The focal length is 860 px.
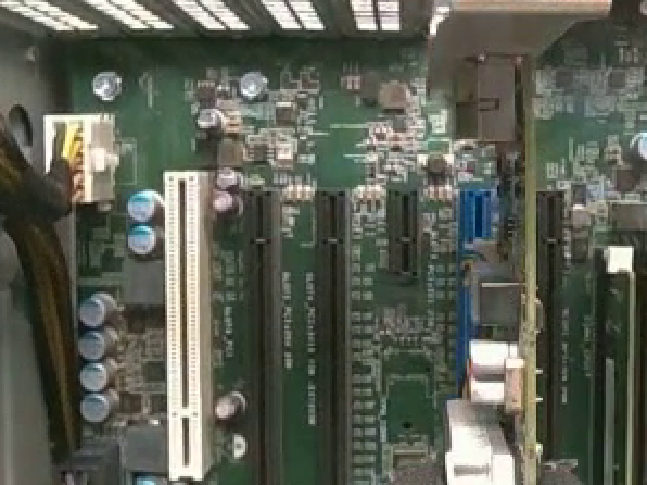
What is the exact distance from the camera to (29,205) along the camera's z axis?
0.637ft

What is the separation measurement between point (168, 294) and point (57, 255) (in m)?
0.030

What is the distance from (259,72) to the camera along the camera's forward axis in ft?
0.814

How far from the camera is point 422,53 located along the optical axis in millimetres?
245

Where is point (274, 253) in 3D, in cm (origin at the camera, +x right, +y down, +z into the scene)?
(-1.3, 0.3, 24.5)

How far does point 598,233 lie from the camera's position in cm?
24.2

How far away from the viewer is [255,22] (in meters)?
0.226

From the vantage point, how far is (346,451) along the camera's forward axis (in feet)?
0.819

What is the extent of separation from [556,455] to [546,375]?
24 millimetres

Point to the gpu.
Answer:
(480, 418)

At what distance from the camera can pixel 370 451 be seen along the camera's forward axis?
0.252m

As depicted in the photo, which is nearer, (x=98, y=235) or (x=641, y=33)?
(x=641, y=33)

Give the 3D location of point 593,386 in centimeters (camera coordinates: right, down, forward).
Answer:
(7.9, 4.2, 24.3)

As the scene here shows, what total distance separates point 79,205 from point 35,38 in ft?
0.156

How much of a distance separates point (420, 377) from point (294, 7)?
0.363ft

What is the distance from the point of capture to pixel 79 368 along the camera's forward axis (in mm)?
255
